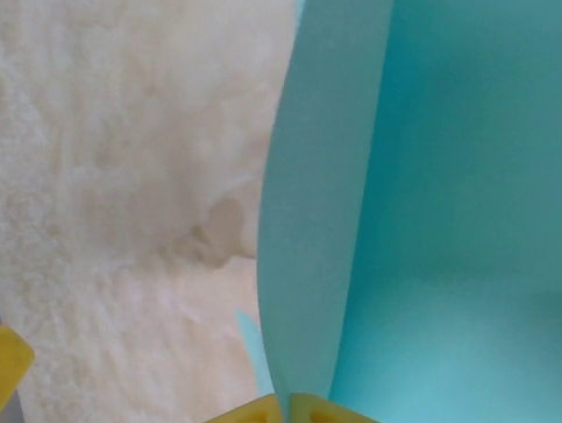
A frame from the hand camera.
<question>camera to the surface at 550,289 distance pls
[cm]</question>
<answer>9.8cm</answer>
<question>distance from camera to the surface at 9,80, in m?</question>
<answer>0.360m</answer>
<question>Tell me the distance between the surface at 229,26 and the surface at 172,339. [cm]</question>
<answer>14.8cm</answer>
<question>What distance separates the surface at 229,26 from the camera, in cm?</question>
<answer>16.5cm</answer>
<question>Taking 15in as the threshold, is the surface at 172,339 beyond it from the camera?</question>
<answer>no</answer>
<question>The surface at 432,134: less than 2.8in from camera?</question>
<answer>no</answer>
